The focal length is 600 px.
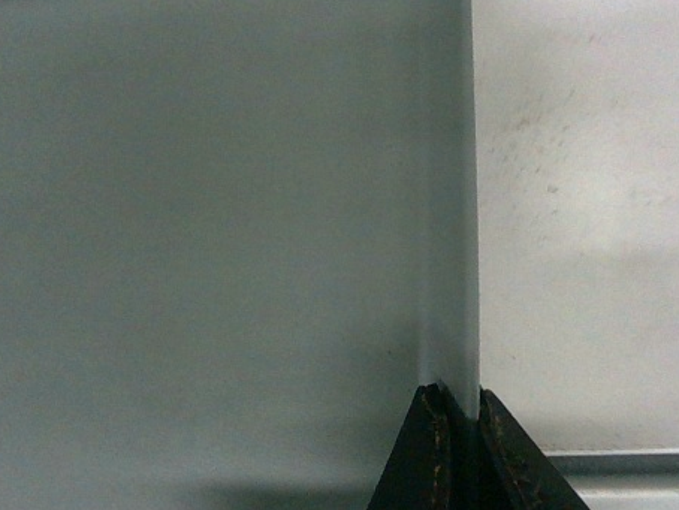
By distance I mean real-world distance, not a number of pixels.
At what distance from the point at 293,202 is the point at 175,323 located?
0.03 meters

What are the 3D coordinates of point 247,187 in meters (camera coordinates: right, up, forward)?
(-0.018, 0.014, 0.125)

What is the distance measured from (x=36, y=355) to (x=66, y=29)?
78 mm

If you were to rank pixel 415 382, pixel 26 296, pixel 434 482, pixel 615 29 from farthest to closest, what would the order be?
pixel 615 29 → pixel 26 296 → pixel 415 382 → pixel 434 482

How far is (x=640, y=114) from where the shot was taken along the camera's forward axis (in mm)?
155

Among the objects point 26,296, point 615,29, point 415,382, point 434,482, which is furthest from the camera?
point 615,29

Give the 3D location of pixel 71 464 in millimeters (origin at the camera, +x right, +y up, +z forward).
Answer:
(-50, -40, 117)

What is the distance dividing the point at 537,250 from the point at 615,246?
19 millimetres

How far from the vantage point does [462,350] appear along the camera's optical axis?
102 mm

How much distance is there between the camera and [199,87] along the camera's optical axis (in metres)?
0.14

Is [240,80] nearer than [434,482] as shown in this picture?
No

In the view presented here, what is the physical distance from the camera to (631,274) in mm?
142

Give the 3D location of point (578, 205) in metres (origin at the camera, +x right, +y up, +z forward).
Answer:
(0.061, 0.013, 0.150)

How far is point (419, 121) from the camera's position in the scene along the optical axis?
0.12m

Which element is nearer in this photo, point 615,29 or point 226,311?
point 226,311

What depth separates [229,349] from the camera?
116 mm

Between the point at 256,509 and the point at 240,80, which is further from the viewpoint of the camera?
the point at 240,80

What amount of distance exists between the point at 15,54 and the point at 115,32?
0.03 meters

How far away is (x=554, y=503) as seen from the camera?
69 mm

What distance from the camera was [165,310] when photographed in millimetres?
122

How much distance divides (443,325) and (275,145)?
5.1cm

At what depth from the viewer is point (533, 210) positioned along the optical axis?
0.15 m
